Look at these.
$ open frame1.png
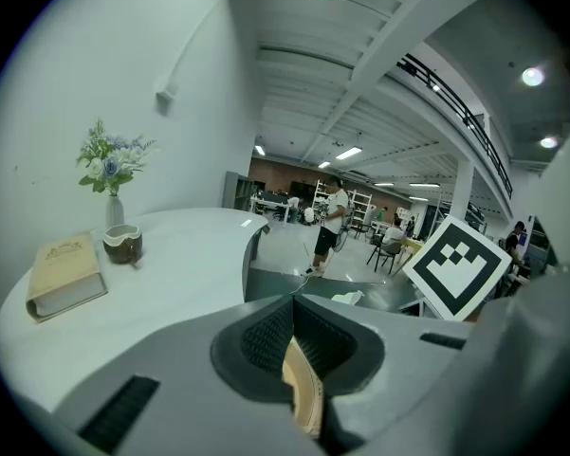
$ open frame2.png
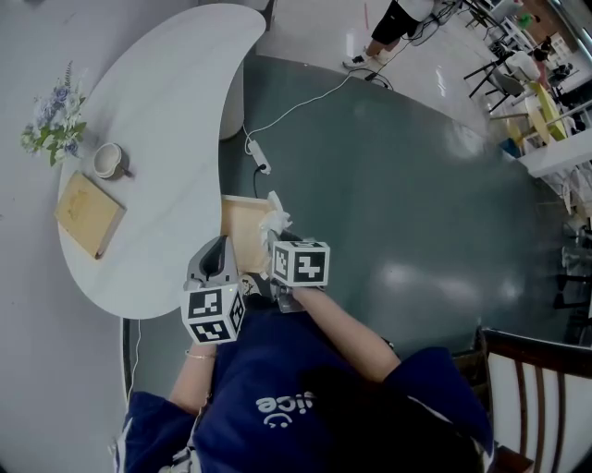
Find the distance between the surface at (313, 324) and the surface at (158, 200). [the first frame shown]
0.87 m

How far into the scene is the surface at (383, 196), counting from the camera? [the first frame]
4.30 m

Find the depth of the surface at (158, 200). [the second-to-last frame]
0.60 m

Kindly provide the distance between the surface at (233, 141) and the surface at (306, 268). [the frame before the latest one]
2.11 m

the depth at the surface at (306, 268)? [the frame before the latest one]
2.35 m

